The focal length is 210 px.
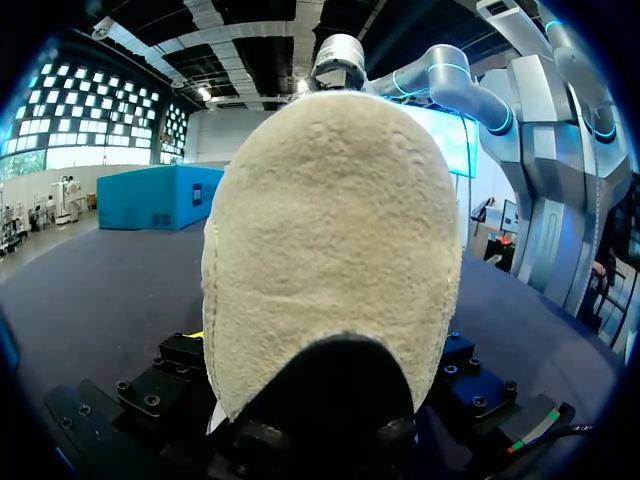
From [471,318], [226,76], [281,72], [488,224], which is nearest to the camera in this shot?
[471,318]

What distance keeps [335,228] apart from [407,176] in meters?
0.02

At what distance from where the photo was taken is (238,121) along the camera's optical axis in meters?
5.51

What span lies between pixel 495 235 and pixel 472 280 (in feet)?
8.80

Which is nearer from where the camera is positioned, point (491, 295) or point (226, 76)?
point (491, 295)

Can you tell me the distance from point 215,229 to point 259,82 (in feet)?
20.60

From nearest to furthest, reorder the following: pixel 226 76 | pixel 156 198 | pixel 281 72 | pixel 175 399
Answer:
pixel 175 399 → pixel 156 198 → pixel 226 76 → pixel 281 72

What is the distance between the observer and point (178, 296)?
163 mm

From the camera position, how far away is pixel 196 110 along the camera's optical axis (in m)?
5.03

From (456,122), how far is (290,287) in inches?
94.91

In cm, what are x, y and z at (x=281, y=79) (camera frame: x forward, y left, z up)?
(443.9, 100.4, 454.6)

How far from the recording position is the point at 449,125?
5.178 feet

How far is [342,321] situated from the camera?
0.04 m

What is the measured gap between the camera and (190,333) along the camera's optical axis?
0.12 metres

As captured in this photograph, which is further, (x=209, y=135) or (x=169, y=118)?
(x=209, y=135)

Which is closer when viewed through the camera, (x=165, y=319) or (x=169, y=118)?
(x=165, y=319)

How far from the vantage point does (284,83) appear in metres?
4.63

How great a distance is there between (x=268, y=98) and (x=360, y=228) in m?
6.57

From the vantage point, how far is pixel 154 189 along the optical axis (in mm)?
337

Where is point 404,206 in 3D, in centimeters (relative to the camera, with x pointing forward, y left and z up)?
(4.6, -2.0, 0.9)

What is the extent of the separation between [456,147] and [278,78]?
5.16 metres

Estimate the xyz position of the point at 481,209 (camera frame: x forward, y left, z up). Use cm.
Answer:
(233.5, -233.7, 50.9)

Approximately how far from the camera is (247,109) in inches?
216.13
